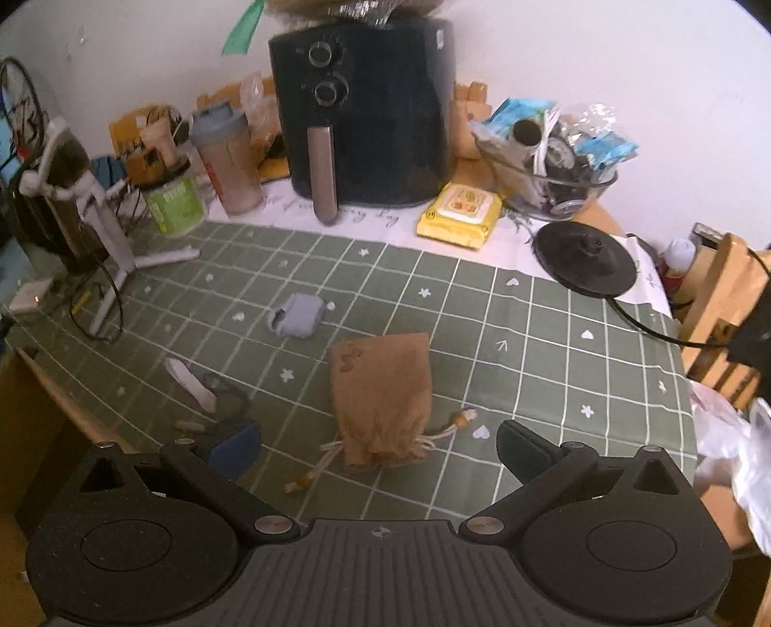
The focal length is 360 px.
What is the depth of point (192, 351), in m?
0.383
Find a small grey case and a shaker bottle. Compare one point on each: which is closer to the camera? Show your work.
Small grey case: at (298, 319), depth ≈ 37.2 cm
Shaker bottle: at (220, 129), depth ≈ 41.9 cm
Comparison: 37.2 < 41.9
Closer to the camera: small grey case
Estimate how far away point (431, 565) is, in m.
0.048
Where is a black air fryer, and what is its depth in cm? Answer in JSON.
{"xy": [365, 96], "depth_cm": 38.3}
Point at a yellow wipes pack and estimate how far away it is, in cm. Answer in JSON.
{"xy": [461, 216], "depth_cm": 44.2}
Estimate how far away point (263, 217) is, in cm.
54.7
